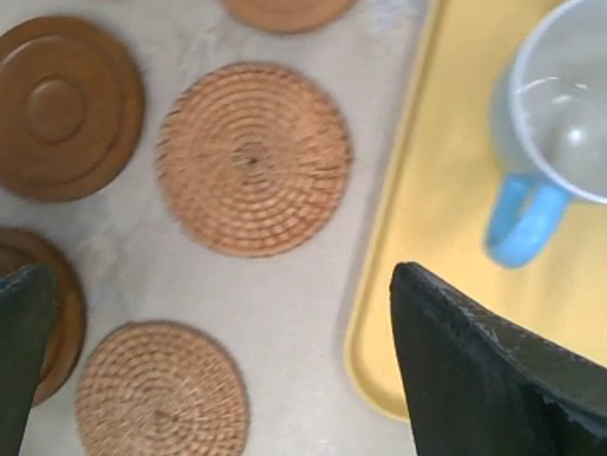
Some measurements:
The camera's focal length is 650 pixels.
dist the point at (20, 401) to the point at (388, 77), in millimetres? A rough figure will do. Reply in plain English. Estimated: 277 mm.
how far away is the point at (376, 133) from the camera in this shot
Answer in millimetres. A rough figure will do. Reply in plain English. It's about 357 mm away.
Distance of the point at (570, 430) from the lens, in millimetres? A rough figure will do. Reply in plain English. It's about 72 mm away.
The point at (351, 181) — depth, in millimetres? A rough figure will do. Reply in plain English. Depth: 359 mm.
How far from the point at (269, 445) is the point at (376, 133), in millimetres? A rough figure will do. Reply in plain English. roughly 180 mm
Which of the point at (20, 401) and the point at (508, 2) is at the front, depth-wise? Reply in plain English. The point at (20, 401) is nearer.
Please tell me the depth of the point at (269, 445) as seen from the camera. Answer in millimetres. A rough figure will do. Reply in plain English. Maybe 366 mm.
